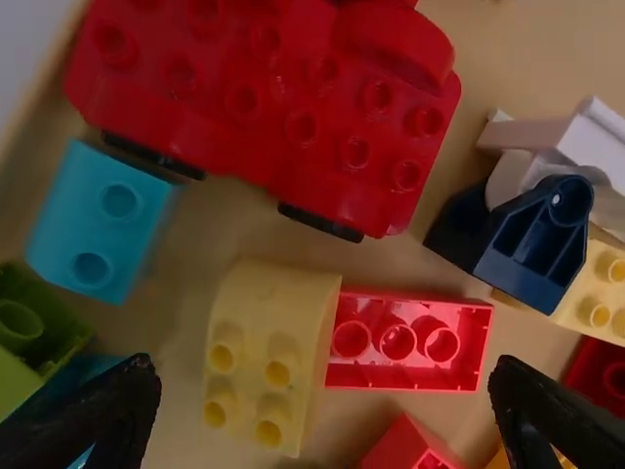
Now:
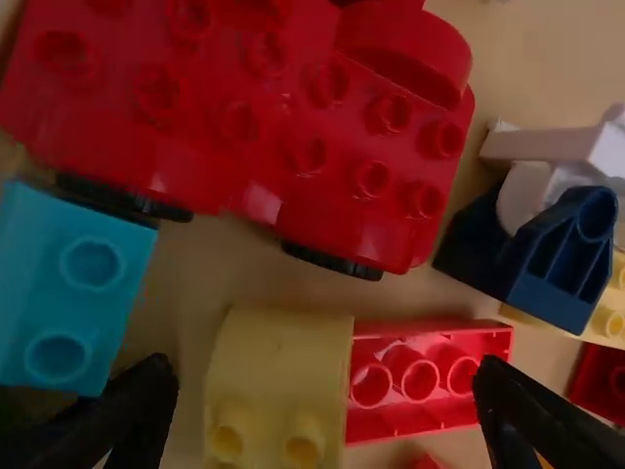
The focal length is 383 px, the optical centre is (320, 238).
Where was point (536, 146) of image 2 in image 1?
[521, 134]
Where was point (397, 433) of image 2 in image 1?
[372, 385]
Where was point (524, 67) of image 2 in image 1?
[531, 62]
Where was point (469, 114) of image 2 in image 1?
[454, 101]
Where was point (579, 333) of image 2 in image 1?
[550, 314]
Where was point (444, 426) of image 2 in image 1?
[418, 387]
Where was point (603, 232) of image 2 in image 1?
[577, 218]
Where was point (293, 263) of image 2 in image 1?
[292, 226]
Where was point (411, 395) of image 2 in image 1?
[388, 354]
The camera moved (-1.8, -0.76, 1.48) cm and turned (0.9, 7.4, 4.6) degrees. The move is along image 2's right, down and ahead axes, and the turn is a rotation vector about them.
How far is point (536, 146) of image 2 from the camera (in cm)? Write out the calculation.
Same point in image 1: (521, 134)
Lens distortion: small
With the camera's turn undone = (521, 134) rotated by (-0.9, -7.4, -4.6) degrees = (453, 133)
Parallax in x = 453 - 536 = -83 px
Pixels from centre = 453 - 320 = 133 px
Depth = (focal length * move right - pixels from centre * move ahead) / parallax = (383 * (-1.8) - 133 * 1.48) / (-83) = (-689.4 - 196.84) / (-83) = -886.24 / (-83) = 10.7 cm
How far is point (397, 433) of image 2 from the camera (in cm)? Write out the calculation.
Same point in image 1: (372, 385)
Lens distortion: small
With the camera's turn undone = (372, 385) rotated by (-0.9, -7.4, -4.6) degrees = (334, 388)
Parallax in x = 334 - 397 = -63 px
Pixels from centre = 334 - 320 = 14 px
Depth = (focal length * move right - pixels from centre * move ahead) / parallax = (383 * (-1.8) - 14 * 1.48) / (-63) = (-689.4 - 20.72) / (-63) = -710.12 / (-63) = 11.3 cm
